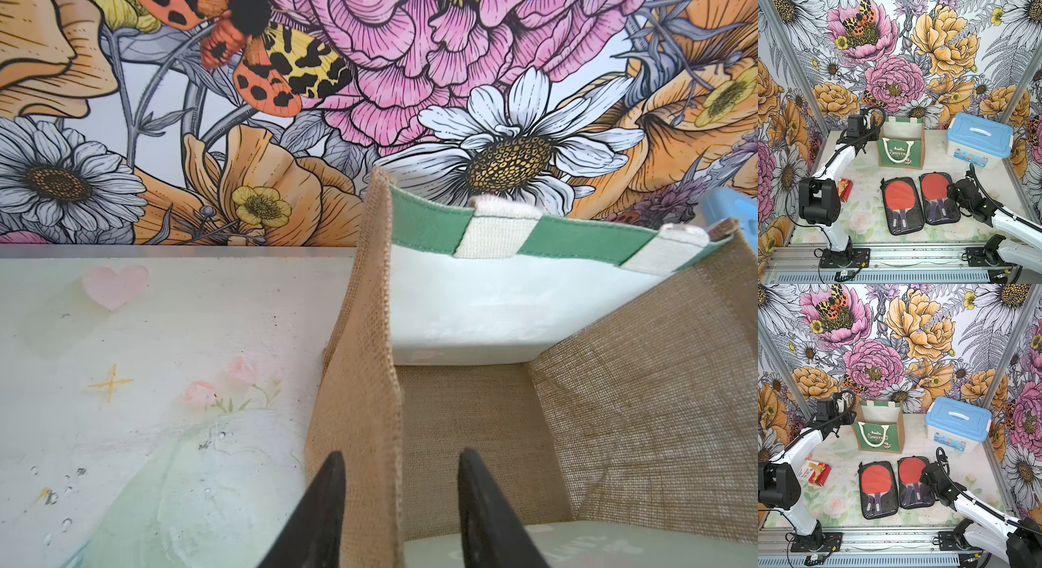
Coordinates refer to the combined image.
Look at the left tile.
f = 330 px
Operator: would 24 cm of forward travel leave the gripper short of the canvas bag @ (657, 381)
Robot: Nope.
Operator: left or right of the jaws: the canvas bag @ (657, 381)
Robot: Right.
